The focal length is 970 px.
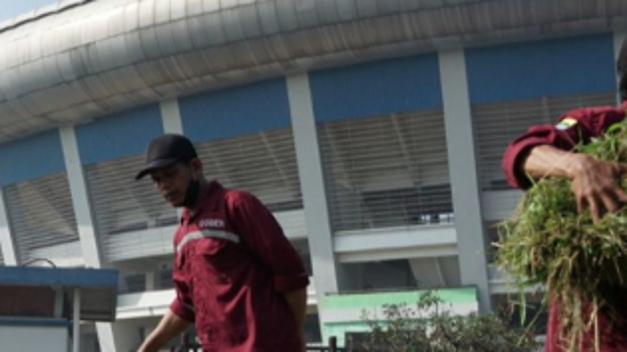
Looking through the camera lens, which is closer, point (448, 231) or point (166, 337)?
point (166, 337)

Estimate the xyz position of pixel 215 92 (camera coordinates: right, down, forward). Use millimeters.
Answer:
(-3373, -2871, 33608)

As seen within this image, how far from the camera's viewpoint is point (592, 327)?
8.98ft

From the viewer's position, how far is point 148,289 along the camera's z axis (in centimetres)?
3614

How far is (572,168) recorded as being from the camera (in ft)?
8.83

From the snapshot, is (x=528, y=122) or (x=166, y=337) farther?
(x=528, y=122)

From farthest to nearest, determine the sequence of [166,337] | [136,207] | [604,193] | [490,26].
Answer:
[136,207] > [490,26] > [166,337] > [604,193]

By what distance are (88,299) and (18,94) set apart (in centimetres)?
1630

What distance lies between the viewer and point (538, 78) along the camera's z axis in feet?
99.5

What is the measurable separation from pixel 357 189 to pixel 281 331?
29.8 metres

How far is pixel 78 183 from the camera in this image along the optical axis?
3539 centimetres

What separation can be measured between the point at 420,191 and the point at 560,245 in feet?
100

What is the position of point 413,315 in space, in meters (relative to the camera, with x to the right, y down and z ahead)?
(2.16, 3.05, 21.40)

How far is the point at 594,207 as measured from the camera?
2606 millimetres

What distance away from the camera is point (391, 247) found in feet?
103

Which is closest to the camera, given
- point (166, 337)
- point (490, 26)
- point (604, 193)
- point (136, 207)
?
point (604, 193)

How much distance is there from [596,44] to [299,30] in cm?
880

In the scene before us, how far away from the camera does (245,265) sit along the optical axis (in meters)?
3.83

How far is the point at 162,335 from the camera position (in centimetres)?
429

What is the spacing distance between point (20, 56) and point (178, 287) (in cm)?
3133

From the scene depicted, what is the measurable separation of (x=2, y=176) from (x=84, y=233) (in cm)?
455

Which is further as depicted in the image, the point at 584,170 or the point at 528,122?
the point at 528,122

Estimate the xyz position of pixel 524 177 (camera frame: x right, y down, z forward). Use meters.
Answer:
(0.62, 0.01, 2.98)
